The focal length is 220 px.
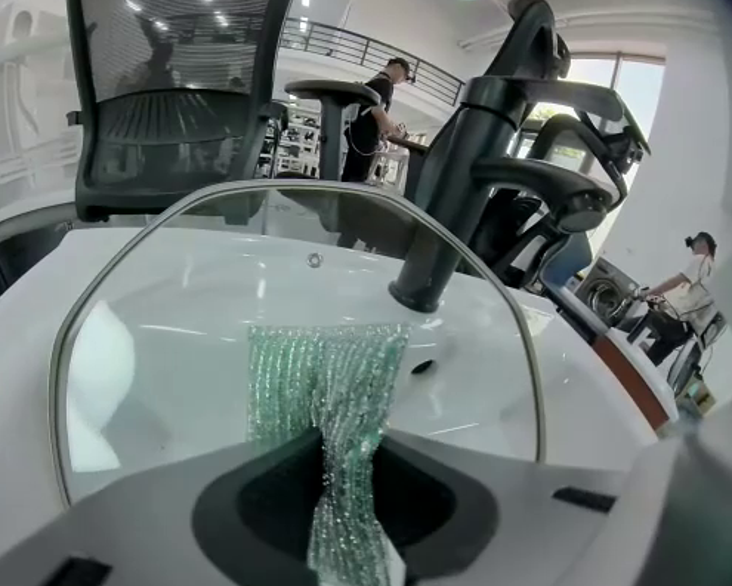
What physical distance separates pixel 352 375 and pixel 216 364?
0.263ft

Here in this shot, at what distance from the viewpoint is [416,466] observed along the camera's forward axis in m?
0.06

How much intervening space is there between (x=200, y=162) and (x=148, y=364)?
1.590ft

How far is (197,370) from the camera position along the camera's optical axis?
0.10 meters

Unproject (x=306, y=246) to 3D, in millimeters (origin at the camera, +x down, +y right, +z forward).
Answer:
(-44, -54, 200)

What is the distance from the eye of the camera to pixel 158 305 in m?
0.10

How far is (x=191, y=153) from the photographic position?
35.6 cm

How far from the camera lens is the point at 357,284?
0.18 metres

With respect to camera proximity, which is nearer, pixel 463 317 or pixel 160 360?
pixel 160 360

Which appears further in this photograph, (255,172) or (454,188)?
(255,172)

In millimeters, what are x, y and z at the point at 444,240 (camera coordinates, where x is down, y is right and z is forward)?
(-38, 56, 156)

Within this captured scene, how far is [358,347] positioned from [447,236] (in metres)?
0.10

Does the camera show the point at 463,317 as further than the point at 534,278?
No

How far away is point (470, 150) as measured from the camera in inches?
5.21

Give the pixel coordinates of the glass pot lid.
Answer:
[145,375]

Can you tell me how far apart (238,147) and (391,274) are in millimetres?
450

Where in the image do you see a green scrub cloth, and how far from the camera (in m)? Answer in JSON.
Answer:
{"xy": [320, 375], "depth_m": 0.096}

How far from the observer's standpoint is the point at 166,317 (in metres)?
0.10

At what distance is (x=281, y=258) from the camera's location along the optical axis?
175mm
